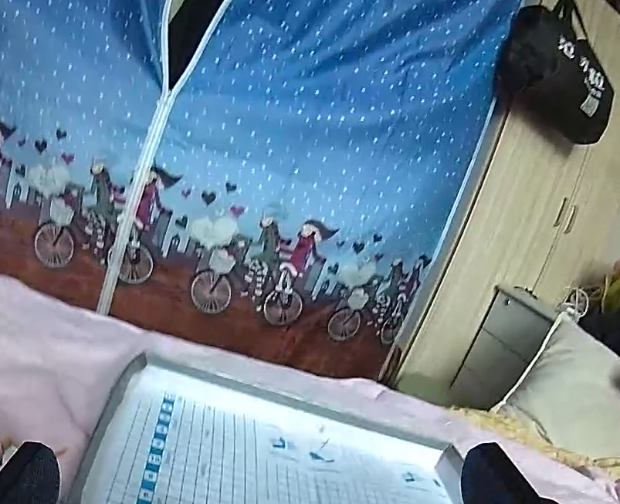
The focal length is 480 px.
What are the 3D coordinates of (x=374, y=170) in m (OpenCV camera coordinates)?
(0.148, -0.188, 1.070)

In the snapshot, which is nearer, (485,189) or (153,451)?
(153,451)

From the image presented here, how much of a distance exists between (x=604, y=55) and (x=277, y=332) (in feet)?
4.500

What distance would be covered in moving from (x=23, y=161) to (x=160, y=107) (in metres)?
0.309

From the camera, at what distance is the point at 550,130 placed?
4.154ft

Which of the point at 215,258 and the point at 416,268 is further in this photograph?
the point at 416,268

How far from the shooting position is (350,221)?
1083 millimetres

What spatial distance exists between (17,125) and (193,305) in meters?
0.560

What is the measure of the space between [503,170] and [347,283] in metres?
0.574

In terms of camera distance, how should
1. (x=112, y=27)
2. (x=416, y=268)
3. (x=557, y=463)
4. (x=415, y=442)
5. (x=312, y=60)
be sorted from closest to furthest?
1. (x=415, y=442)
2. (x=557, y=463)
3. (x=112, y=27)
4. (x=312, y=60)
5. (x=416, y=268)

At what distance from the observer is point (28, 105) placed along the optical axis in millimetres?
821

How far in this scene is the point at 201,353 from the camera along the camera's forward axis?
20.44 inches

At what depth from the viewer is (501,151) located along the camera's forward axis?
1246 mm

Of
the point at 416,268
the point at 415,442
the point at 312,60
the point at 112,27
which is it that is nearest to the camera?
the point at 415,442

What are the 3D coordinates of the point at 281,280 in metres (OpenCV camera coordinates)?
(-0.064, 0.065, 1.073)

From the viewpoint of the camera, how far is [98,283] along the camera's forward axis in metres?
0.966

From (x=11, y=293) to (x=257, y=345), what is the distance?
0.727m

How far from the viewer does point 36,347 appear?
36.9cm

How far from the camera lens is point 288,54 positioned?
0.990 meters

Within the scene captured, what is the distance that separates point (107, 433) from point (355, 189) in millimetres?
841

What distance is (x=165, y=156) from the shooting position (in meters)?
0.929

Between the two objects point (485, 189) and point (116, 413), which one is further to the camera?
point (485, 189)

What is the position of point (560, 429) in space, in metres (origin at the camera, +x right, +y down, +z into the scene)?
(0.503, 0.327, 0.790)
